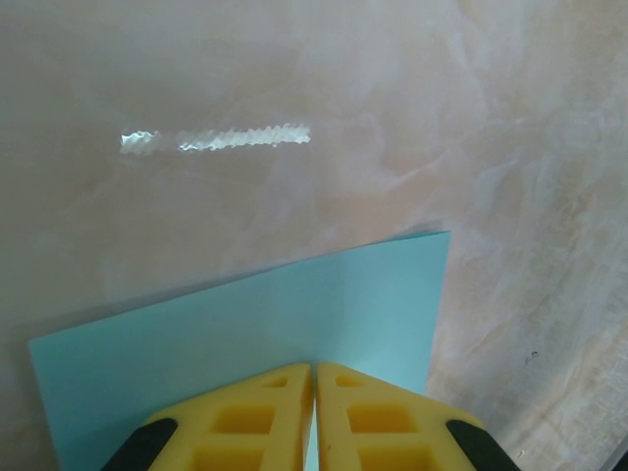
- Estimate the straight-line distance from the gripper tips to the paper at pixel (358,308). [cm] Digits only.
= 2.1
